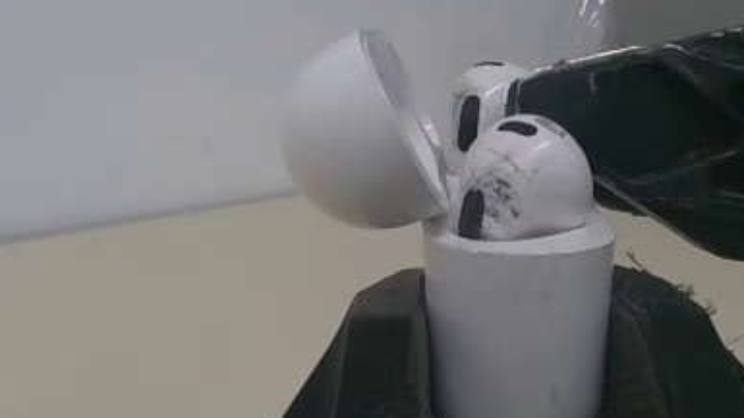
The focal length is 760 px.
Would the lid go between two walls 1.5 inches apart?
yes
What's the z-distance of the lid from the camera?
roughly 3.0 inches
